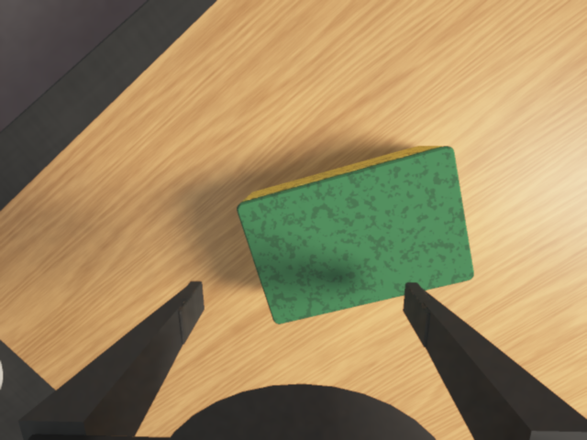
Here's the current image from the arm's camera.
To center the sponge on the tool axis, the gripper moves 2.7 cm to the right and 2.4 cm up.
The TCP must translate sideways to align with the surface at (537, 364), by 15.9 cm to the right.
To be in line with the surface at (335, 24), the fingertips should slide 1.6 cm to the right.
